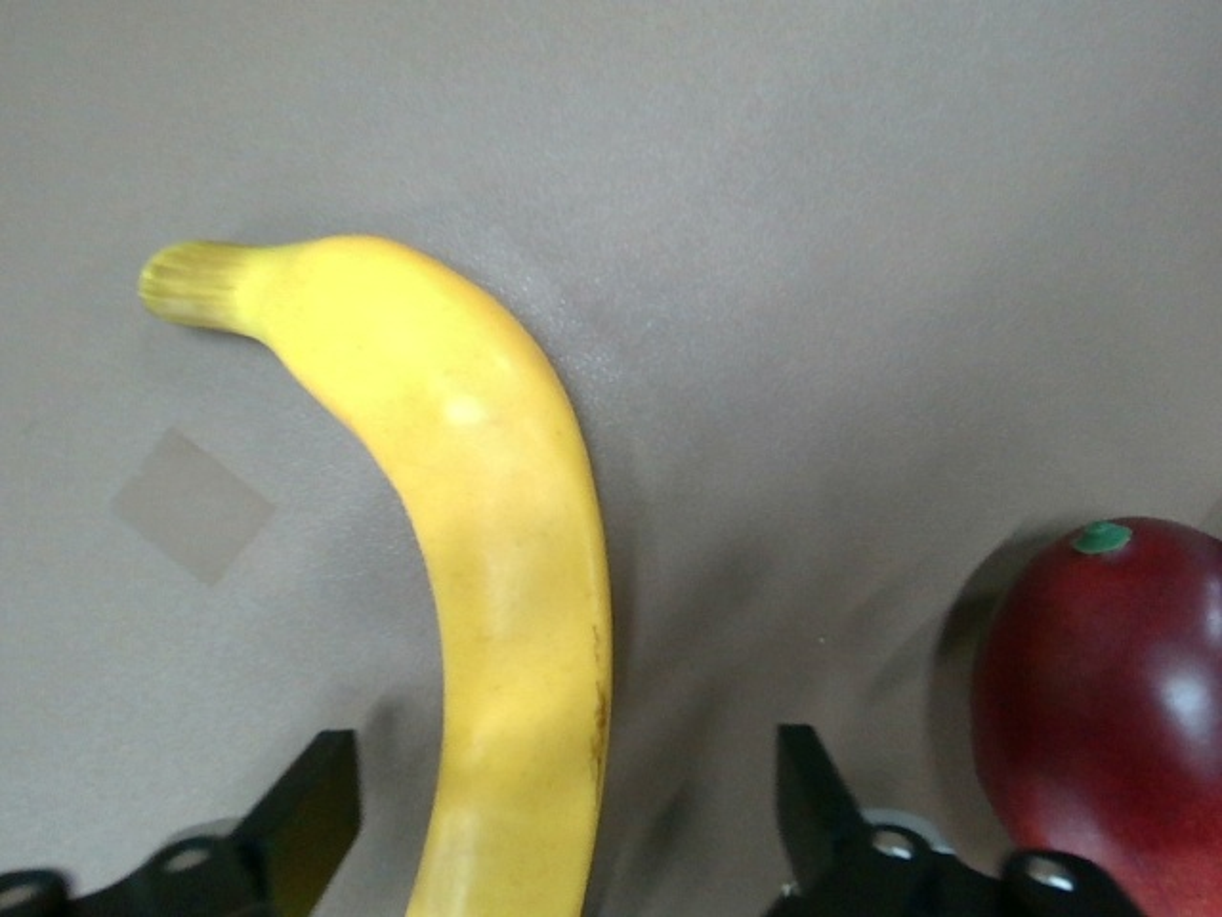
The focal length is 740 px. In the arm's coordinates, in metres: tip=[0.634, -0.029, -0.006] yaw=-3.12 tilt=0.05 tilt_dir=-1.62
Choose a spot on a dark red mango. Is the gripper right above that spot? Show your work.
Dark red mango: pixel (1108, 698)
Where the gripper would land: (570, 746)
Offset right in the image ≈ 0.093 m
Offset up in the image ≈ 0.023 m
Image right, in the arm's axes = (cos(yaw), sin(yaw)) = (cos(-3.12), sin(-3.12)) = (-1.000, -0.022)
Image up, in the arm's axes = (-sin(yaw), cos(yaw)) = (0.022, -1.000)
Move = offset right × image right + offset up × image up = 0.093 × (-1.000, -0.022) + 0.023 × (0.022, -1.000) = (-0.092, -0.025) m
Target = tip + move = (0.634, -0.029) + (-0.092, -0.025) = (0.542, -0.054) m
Length of the move = √((-0.092)² + (-0.025)²) = 0.095 m
Lined up (within 0.02 m)? 0.095 ≥ 0.02, so no
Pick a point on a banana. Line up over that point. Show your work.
Banana: pixel (497, 574)
Where the gripper would land: (570, 746)
Offset right in the image ≈ -0.009 m
Offset up in the image ≈ 0.045 m
Image right, in the arm's axes = (cos(yaw), sin(yaw)) = (cos(-3.12), sin(-3.12)) = (-1.000, -0.022)
Image up, in the arm's axes = (-sin(yaw), cos(yaw)) = (0.022, -1.000)
Move = offset right × image right + offset up × image up = -0.009 × (-1.000, -0.022) + 0.045 × (0.022, -1.000) = (0.010, -0.045) m
Target = tip + move = (0.634, -0.029) + (0.010, -0.045) = (0.644, -0.074) m
Length of the move = √(0.010² + (-0.045)²) = 0.046 m
Lined up before the move (within 0.02 m)? 0.046 ≥ 0.02, so no
